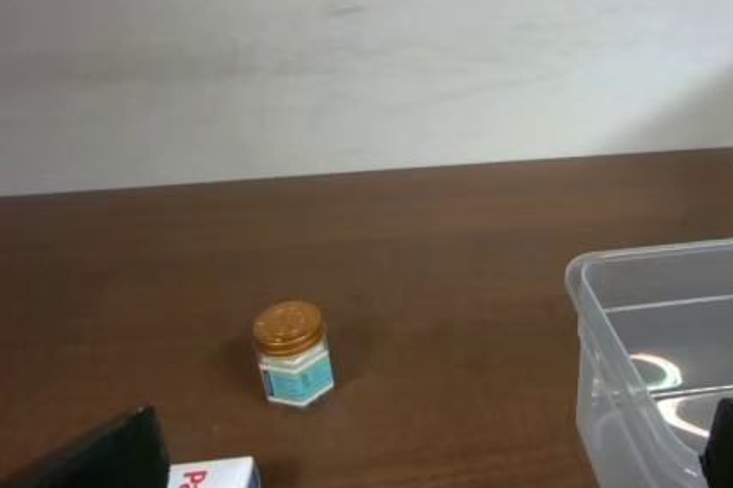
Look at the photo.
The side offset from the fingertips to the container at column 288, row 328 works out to 8.3 centimetres to the left.
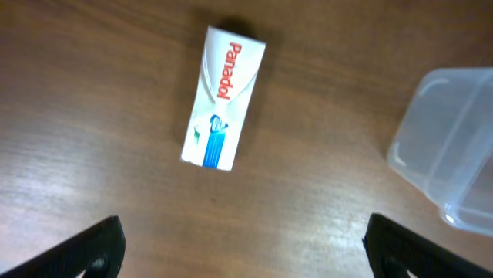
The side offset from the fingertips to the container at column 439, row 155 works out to 15.8 centimetres to the right.
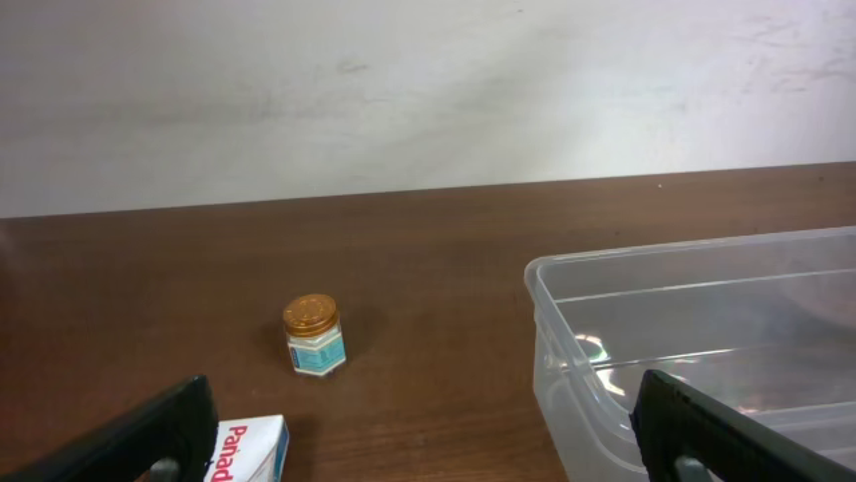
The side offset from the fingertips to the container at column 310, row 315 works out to 8.4 centimetres to the left.
